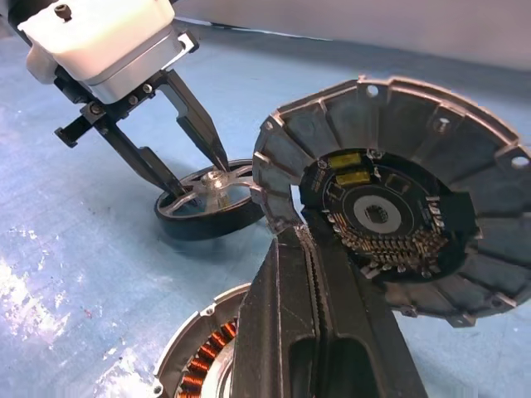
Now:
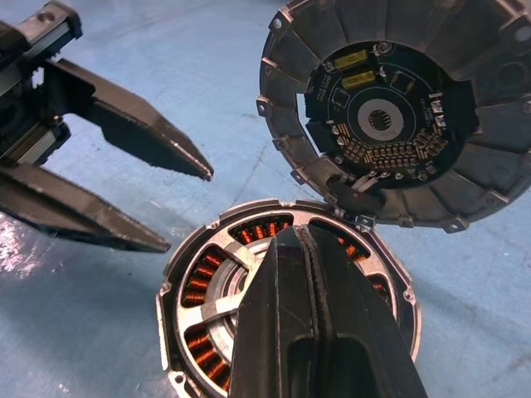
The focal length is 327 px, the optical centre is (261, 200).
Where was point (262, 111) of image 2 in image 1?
[256, 198]
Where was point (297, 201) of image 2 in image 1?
hidden
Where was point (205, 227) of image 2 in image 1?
[199, 314]
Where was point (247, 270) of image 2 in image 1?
hidden
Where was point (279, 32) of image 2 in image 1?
[270, 132]
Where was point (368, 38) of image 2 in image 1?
[361, 145]
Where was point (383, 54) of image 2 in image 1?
[377, 158]
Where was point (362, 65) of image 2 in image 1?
[356, 165]
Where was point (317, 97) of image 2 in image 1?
[311, 188]
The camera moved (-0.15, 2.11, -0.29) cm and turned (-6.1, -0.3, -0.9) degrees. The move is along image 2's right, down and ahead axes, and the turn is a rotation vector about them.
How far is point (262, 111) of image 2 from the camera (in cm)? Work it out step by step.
In image 1: (256, 198)
Lens distortion: small
Without the rotation = (256, 198) rotated by (6.1, 0.3, 0.9) degrees = (258, 163)
Shift in y = 163 - 111 = 52 px
Pixels from centre = 163 - 200 = -37 px
Depth = (focal length * move down - pixels from centre * move ahead) / shift = (327 * 2.11 - (-37) * (-0.29)) / 52 = (689.97 - 10.73) / 52 = 679.24 / 52 = 13.1 cm
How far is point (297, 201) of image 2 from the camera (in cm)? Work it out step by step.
In image 1: hidden, so can't triangulate
Estimated depth ~ 15.2 cm
